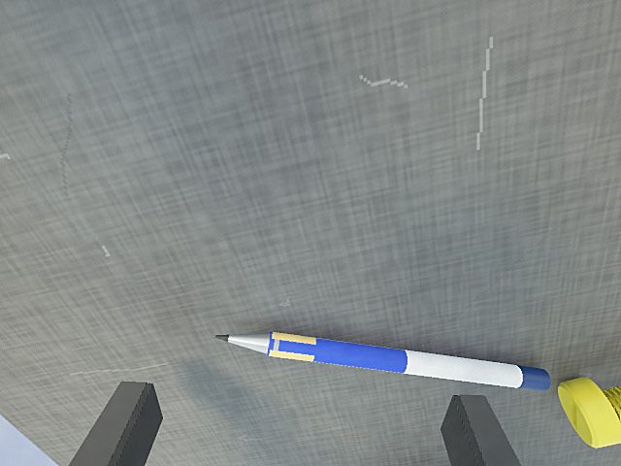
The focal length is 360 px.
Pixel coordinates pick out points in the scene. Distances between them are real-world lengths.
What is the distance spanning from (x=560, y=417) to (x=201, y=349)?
156mm

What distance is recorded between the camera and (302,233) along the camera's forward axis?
108 millimetres

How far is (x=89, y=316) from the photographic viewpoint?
0.403 feet

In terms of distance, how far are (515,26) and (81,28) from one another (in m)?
0.097

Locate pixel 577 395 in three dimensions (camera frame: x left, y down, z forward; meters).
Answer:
(-0.098, 0.059, 0.132)

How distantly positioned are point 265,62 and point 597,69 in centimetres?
7.9

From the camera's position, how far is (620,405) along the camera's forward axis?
131mm

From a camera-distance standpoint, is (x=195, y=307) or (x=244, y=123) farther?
(x=195, y=307)

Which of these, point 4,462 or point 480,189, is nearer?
point 480,189

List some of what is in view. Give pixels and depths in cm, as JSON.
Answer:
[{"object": "pen", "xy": [392, 359], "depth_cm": 12.7}]

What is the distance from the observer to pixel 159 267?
0.371 ft

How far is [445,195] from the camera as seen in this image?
0.336 ft

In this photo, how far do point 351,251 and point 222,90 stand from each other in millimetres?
58

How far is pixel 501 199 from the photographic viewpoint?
103mm

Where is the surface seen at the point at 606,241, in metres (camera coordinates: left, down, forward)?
(-0.091, 0.003, 0.111)

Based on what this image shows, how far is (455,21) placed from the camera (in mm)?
81

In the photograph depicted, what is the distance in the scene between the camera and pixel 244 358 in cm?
13.5

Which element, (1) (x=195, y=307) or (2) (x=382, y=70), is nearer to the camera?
(2) (x=382, y=70)
